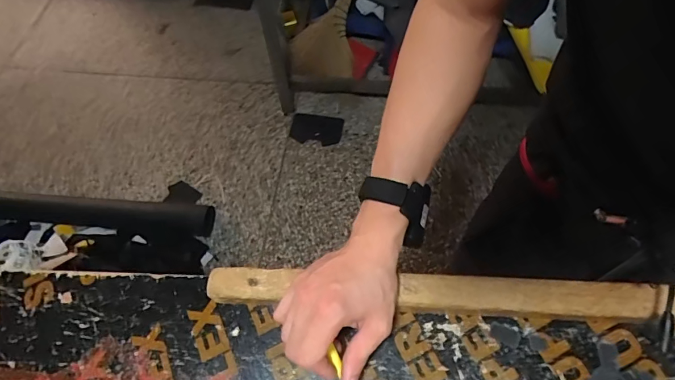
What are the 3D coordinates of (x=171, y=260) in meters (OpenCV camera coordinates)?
(-0.550, 0.232, 1.392)

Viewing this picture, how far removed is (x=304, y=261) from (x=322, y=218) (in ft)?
0.536

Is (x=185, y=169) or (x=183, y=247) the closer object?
(x=183, y=247)

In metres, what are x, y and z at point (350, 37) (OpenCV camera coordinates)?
(0.054, -0.650, 1.762)

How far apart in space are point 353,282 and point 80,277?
33.6 centimetres

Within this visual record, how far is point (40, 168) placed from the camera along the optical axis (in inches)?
66.97

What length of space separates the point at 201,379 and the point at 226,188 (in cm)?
121.2

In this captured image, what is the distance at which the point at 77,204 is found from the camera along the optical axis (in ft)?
4.948

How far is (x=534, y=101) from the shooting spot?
1.692 metres

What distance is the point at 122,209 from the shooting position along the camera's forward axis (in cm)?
148.4

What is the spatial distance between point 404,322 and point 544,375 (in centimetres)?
14.4

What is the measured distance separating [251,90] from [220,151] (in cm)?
34.2

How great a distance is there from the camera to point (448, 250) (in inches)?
58.05

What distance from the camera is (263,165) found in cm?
165.5

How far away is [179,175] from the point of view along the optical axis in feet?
5.374

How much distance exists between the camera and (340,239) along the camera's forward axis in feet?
4.977

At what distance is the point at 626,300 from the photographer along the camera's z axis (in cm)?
42.1

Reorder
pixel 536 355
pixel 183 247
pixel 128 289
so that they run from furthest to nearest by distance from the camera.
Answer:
pixel 183 247
pixel 128 289
pixel 536 355

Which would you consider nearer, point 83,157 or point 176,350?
point 176,350

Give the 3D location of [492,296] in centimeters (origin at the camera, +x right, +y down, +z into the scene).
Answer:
(15.7, 10.7, 43.0)

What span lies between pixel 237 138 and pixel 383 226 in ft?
4.536

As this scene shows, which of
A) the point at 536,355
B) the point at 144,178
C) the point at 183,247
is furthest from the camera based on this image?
the point at 144,178
